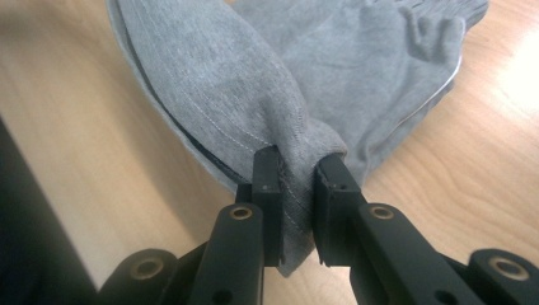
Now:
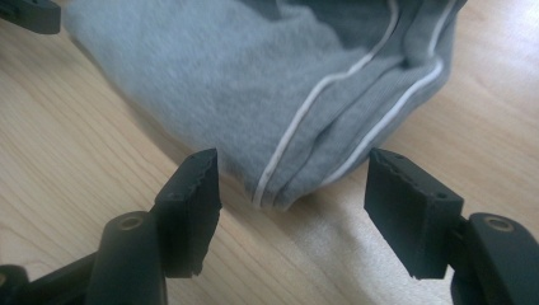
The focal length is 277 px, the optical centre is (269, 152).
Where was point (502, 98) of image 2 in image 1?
[519, 108]
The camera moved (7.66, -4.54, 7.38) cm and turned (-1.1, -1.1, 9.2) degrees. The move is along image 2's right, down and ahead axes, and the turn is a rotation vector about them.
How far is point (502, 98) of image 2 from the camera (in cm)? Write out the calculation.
In image 1: (519, 108)
Lens distortion: small
Corrected for the turn = (519, 108) rotated by (1.1, 1.1, -9.2) degrees = (519, 61)
Shift in y = 61 - 98 = -37 px
Pixels from centre = 61 - 152 = -91 px
Depth = (focal length * move down - pixels from centre * move ahead) / shift = (277 * (-4.54) - (-91) * 7.38) / (-37) = (-1257.58 - (-671.58)) / (-37) = -586 / (-37) = 15.8 cm
